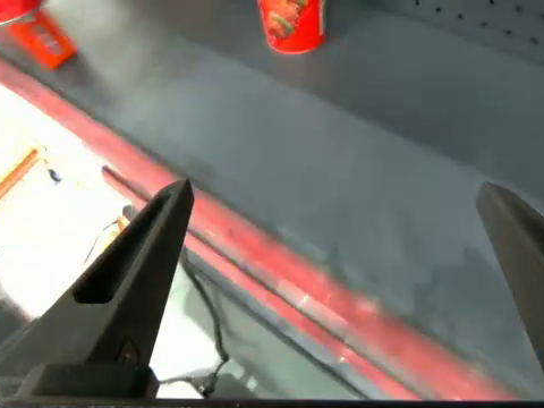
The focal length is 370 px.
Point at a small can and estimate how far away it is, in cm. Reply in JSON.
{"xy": [294, 17], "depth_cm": 36.2}
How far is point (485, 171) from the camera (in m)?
0.311
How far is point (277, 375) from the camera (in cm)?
109.0
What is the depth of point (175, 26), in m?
0.444
